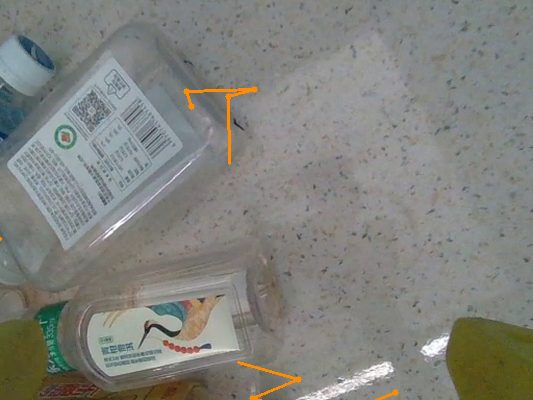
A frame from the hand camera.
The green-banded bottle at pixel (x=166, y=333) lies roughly 11 centimetres from the fingertips.
